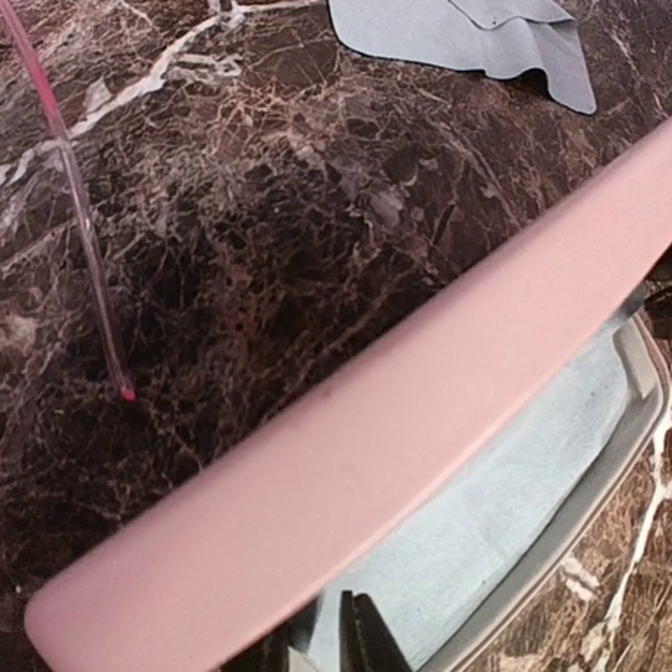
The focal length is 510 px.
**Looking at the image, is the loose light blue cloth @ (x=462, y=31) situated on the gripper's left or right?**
right

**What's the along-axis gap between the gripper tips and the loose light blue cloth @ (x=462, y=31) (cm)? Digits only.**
14.7

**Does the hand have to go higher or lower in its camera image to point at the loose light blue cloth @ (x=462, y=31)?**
up

